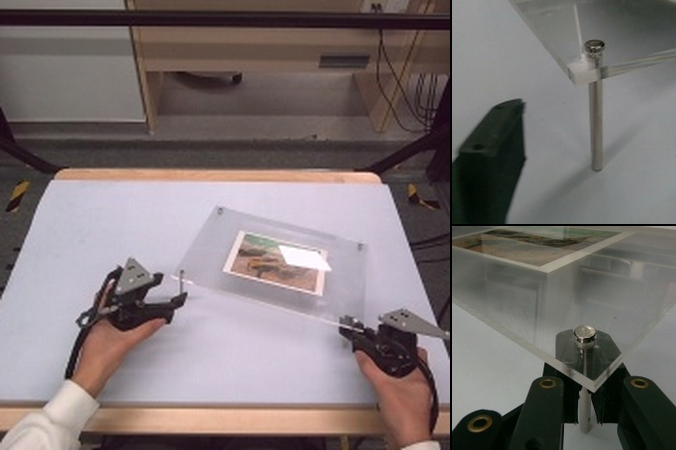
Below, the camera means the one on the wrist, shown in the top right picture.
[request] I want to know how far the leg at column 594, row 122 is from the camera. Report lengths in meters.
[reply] 0.131
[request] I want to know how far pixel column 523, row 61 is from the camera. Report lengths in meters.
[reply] 0.205
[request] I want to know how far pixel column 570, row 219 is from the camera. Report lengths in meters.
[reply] 0.135
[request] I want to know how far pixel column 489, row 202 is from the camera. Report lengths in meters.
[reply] 0.071
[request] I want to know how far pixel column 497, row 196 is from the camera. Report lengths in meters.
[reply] 0.072
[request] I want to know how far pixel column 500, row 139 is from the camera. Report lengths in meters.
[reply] 0.074
